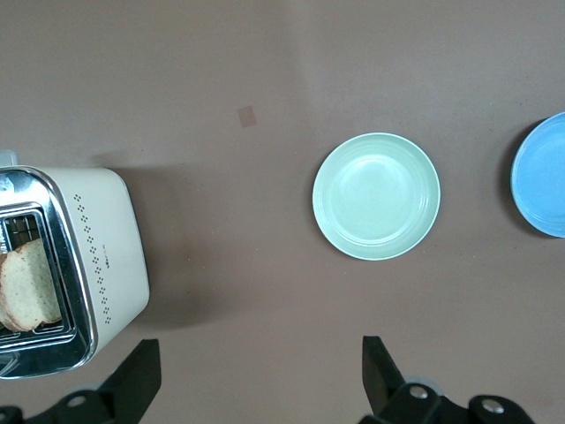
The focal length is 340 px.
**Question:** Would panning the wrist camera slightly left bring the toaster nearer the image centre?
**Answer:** Yes.

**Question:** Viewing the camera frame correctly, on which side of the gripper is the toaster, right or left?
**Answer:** Left.

